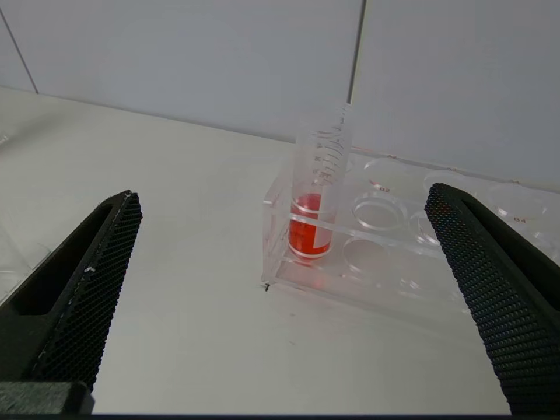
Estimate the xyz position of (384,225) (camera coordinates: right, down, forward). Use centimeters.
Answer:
(7.4, 1.1, 27.5)

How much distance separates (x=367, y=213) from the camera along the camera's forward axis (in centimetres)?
28.4

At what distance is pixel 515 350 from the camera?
3.30 inches

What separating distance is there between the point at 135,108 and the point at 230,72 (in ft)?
0.46

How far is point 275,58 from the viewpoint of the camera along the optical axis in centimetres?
34.3

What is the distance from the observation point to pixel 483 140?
0.34 metres

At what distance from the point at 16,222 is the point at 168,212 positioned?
12.6cm

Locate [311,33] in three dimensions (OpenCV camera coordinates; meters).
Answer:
(0.026, -0.147, 0.320)

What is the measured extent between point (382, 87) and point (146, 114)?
0.27 metres

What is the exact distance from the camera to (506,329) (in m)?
0.09

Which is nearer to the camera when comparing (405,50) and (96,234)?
(96,234)

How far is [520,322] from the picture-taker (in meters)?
0.08

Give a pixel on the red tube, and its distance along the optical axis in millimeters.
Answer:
(313, 228), 228 millimeters

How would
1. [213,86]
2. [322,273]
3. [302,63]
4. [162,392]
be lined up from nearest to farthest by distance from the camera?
[162,392] → [322,273] → [302,63] → [213,86]

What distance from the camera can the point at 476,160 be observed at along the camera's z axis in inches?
13.74

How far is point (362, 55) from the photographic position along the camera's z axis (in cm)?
31.9

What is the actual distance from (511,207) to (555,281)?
0.897ft

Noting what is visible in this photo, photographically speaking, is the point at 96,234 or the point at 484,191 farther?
the point at 484,191
